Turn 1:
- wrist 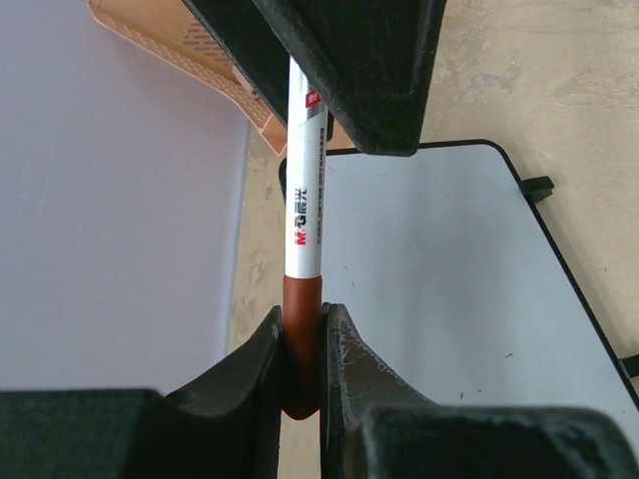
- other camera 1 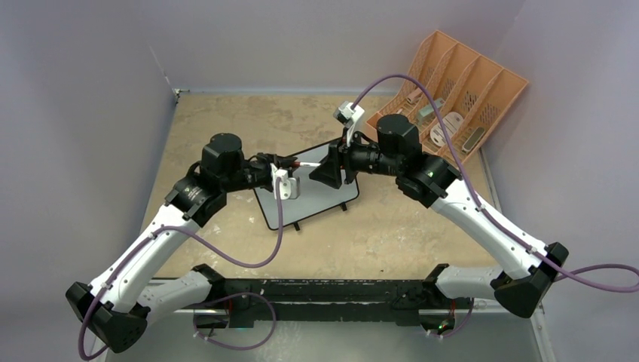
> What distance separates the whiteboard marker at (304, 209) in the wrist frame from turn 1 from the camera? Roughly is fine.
I'd say 113 mm.
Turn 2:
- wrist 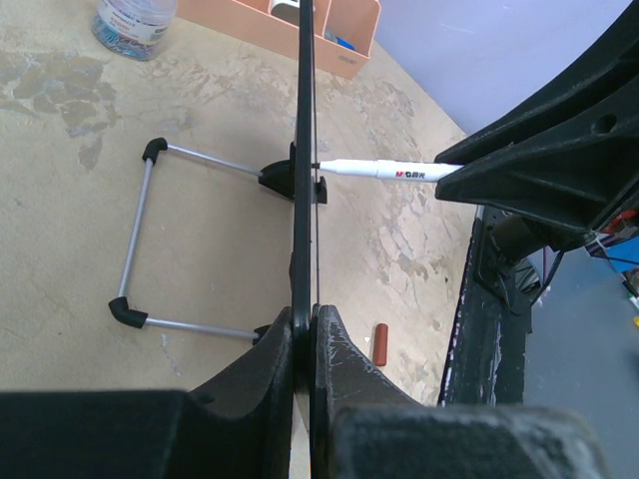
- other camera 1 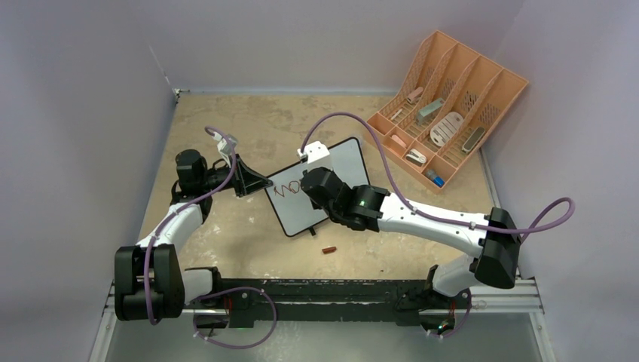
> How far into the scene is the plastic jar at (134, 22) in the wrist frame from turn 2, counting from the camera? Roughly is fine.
About 363 mm.
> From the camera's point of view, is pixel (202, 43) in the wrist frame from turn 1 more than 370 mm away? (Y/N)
Y.
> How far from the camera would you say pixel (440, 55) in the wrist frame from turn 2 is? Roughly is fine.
Close to 757 mm.
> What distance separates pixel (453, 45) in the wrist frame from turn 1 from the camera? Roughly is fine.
It's roughly 485 mm from the lens.
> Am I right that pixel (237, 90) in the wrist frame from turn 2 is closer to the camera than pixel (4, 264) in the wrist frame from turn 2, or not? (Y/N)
N.
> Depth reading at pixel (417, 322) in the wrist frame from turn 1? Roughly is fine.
Maybe 288 mm.
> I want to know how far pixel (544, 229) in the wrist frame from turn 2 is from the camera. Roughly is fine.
Depth: 550 mm.
